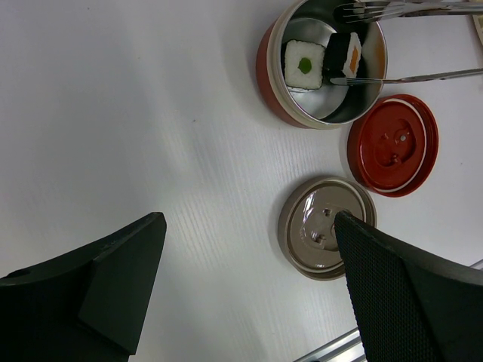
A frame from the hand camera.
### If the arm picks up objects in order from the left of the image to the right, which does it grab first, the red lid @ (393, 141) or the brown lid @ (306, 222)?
The brown lid

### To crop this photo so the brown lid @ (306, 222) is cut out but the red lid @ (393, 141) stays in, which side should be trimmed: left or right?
Left

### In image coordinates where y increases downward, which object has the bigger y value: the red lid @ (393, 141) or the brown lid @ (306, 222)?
The brown lid

